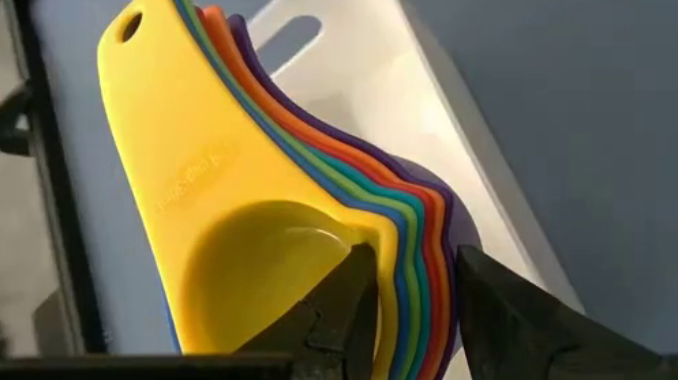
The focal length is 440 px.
* **depth of point [180, 267]:** 11.1 cm
* **farther object (the stacked measuring cups @ [263, 230] | the basket @ [386, 67]):** the basket
* **range to point [122, 311]:** 37.3 cm
